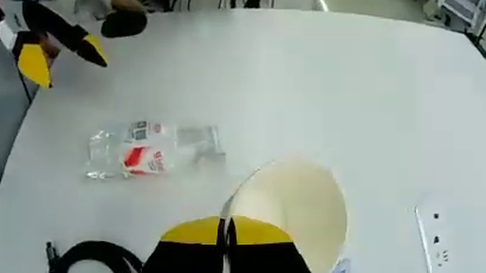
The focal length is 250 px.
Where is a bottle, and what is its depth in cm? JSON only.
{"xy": [138, 148], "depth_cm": 23.6}
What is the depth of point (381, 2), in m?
2.301
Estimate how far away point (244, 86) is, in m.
0.363
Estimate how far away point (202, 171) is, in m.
0.277
